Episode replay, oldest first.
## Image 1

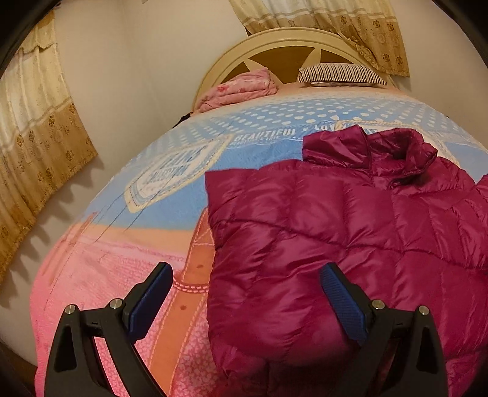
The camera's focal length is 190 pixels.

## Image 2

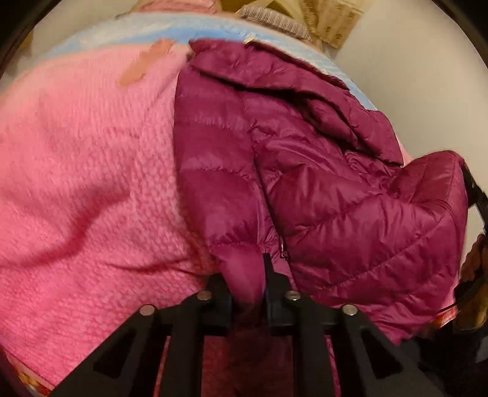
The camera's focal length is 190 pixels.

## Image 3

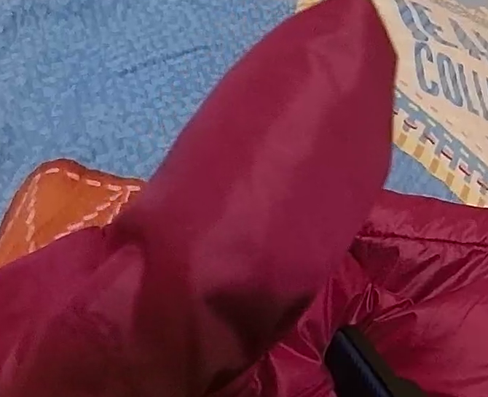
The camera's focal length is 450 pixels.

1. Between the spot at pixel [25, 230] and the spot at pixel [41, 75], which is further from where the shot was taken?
I think the spot at pixel [41, 75].
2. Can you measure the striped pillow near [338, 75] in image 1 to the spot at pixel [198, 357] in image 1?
Around 144.4 centimeters, point to point.
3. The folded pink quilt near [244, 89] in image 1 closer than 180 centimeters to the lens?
yep
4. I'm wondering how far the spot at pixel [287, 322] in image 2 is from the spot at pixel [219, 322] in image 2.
It's about 2.7 centimeters.
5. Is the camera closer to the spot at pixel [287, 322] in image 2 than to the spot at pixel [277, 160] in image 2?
yep
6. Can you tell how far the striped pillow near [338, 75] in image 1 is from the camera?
The camera is 89.0 centimeters from the striped pillow near [338, 75] in image 1.
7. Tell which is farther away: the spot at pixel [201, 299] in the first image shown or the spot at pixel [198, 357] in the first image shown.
the spot at pixel [201, 299] in the first image shown
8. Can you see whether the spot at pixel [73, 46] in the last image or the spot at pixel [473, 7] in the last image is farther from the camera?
Looks like the spot at pixel [473, 7] in the last image.
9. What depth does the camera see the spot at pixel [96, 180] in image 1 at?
That's 120.0 centimeters.
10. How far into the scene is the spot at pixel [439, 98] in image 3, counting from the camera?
Around 23.8 centimeters.
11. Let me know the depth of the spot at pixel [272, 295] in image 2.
That's 7.9 centimeters.
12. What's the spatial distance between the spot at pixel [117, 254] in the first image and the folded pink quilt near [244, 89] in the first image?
117.7 centimeters
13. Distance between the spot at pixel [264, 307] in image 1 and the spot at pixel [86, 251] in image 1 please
Approximately 42.8 centimeters.
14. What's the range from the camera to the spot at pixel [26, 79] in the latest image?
Depth: 16.0 centimeters.
